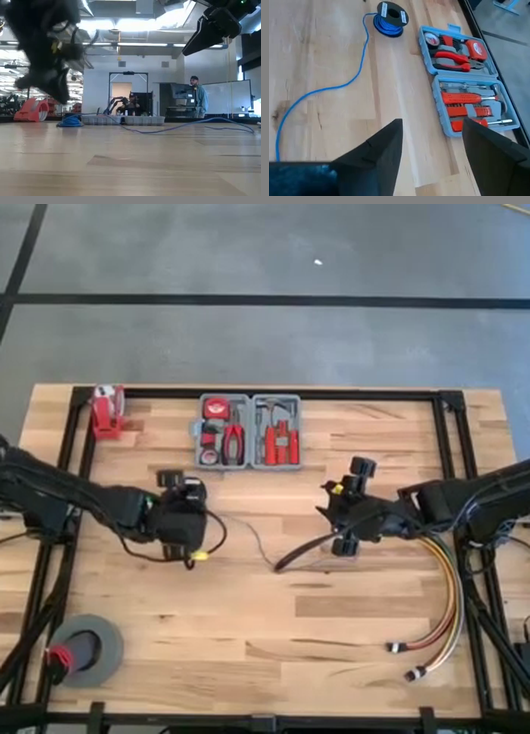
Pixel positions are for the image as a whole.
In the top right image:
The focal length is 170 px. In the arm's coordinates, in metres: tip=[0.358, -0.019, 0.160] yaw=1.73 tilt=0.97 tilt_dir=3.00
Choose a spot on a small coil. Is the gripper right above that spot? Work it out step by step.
Small coil: at (389, 15)
Where the gripper would land: (376, 168)
Offset right in the image ≈ -0.020 m, ignoring height (the point only appears right of the landing spot because of the viewpoint)
Offset up in the image ≈ 0.272 m
Image right, in the arm's axes = (cos(yaw), sin(yaw)) = (cos(1.73), sin(1.73)) = (-0.159, 0.987)
Image up, in the arm's axes = (-sin(yaw), cos(yaw)) = (-0.987, -0.159)
Move = offset right * image right + offset up * image up = -0.020 * (-0.159, 0.987) + 0.272 * (-0.987, -0.159) = (-0.265, -0.063) m
Goal = tip + move = (0.358, -0.019) + (-0.265, -0.063) = (0.093, -0.082) m
Distance to move = sqrt((-0.265)^2 + (-0.063)^2) = 0.272 m
Lined up (within 0.02 m)? 0.272 >= 0.02, so no
